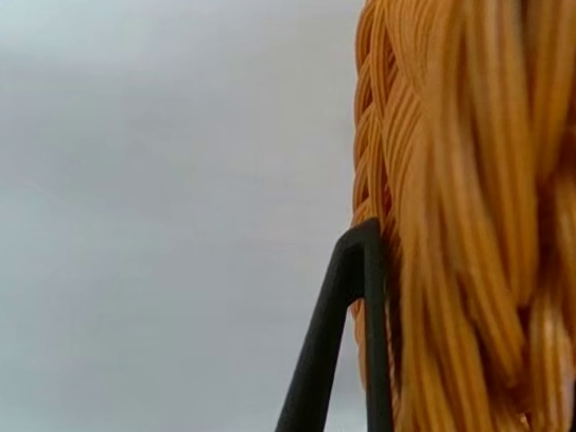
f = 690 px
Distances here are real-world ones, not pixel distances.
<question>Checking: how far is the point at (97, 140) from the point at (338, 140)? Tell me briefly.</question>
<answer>Best guess: 84mm.</answer>
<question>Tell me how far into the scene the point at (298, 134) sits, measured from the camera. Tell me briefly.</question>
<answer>Roughly 249mm.</answer>
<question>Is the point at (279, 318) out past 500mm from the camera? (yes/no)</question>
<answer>No</answer>
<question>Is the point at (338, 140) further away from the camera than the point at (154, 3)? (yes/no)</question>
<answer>Yes</answer>
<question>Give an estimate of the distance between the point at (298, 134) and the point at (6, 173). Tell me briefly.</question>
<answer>The distance is about 94mm.</answer>
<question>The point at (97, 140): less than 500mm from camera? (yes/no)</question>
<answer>Yes</answer>
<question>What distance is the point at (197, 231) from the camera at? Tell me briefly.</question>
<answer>Around 245mm.</answer>
